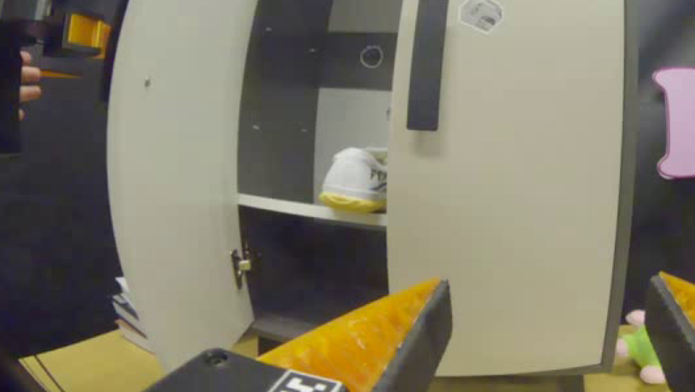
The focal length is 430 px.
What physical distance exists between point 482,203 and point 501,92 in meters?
0.133

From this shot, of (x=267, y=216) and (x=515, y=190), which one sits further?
(x=267, y=216)

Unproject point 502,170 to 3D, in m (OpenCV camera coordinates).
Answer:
(0.160, -0.029, 0.412)

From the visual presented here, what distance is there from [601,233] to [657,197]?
2.024ft

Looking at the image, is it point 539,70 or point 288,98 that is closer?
point 539,70

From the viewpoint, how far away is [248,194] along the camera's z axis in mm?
622

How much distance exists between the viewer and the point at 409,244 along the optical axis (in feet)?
1.457

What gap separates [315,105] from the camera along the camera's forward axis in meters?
0.823

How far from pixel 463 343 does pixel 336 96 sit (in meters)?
0.565

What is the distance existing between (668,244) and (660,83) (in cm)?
47.5

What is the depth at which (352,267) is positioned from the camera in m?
0.810

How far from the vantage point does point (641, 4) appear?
76.1 cm

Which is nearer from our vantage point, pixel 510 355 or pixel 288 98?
pixel 510 355

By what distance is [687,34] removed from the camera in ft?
2.348

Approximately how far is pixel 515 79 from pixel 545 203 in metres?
0.155

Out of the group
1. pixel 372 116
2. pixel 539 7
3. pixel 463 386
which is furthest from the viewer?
pixel 372 116

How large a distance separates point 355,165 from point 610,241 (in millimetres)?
307

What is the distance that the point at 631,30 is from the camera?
0.355m

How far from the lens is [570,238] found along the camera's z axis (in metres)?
0.410

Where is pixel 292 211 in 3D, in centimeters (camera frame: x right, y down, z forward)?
(-7.4, 2.4, 55.5)

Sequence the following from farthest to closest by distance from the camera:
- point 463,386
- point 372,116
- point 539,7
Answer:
point 372,116, point 463,386, point 539,7

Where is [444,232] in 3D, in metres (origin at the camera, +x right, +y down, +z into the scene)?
(0.100, 0.043, 0.435)

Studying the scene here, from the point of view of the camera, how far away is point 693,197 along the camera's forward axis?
0.775 metres
